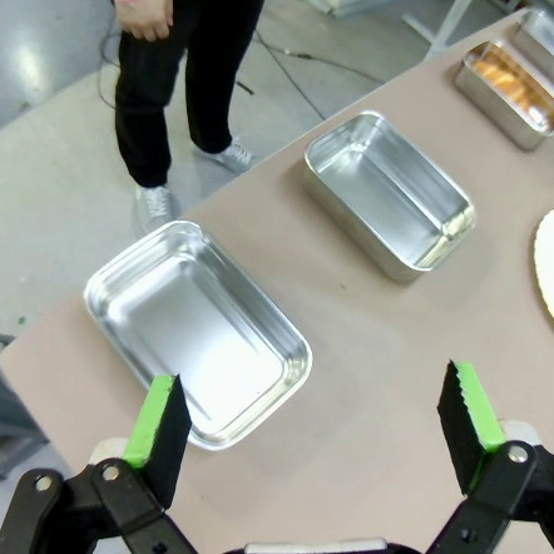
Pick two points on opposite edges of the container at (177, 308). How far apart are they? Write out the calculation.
Actual size ≈ 13.3 cm
Edges: (140, 379), (254, 285)
Size in pixels = √((254 - 140)² + (379 - 285)²) = 148 px
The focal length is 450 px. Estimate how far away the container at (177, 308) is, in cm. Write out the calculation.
Distance = focal length × actual size / size in pixels = 450 × 13.3 / 148 = 40.4 cm
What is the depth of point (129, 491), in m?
0.086
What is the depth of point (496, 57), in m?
0.654
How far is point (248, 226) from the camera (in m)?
0.482
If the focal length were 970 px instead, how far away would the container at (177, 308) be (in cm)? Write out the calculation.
Distance = focal length × actual size / size in pixels = 970 × 13.3 / 148 = 87.2 cm
